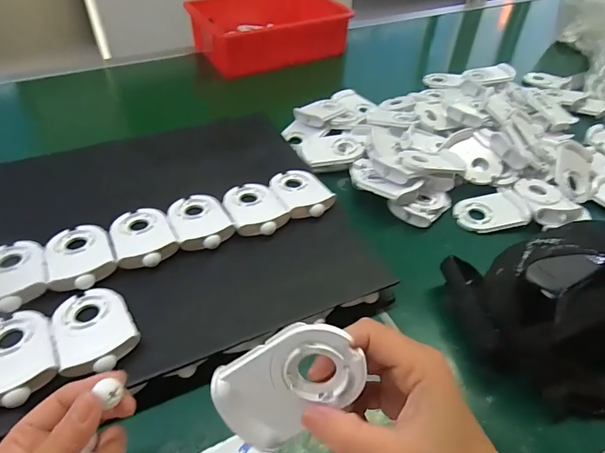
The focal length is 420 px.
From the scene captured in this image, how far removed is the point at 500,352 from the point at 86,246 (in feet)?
1.33

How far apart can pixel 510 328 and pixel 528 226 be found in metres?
0.18

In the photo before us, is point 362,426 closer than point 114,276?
Yes

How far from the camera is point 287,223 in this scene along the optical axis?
1.511ft

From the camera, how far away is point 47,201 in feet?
1.79

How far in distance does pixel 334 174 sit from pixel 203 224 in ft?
0.71

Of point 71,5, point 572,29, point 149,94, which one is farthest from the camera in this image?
point 71,5

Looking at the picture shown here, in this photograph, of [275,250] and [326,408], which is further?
[275,250]

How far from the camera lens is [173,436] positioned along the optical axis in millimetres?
327

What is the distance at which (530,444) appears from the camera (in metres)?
0.33

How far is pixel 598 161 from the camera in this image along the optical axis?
624mm

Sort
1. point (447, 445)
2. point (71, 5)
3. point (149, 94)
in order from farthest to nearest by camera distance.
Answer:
1. point (71, 5)
2. point (149, 94)
3. point (447, 445)

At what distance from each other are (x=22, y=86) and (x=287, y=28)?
1.43 meters

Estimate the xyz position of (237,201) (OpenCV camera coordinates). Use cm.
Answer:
(-7.4, -2.8, 47.8)

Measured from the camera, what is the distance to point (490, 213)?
521mm

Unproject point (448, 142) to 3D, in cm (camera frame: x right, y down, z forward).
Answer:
(20.0, -11.5, 58.0)

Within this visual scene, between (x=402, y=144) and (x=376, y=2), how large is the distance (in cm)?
161.5

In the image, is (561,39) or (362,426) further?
(561,39)

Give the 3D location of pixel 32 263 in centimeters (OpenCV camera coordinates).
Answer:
(-25.6, 3.5, 39.9)

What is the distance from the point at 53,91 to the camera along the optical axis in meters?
1.72

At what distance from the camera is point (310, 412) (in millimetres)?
232

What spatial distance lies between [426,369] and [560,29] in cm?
112.2

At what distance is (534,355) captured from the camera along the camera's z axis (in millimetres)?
356
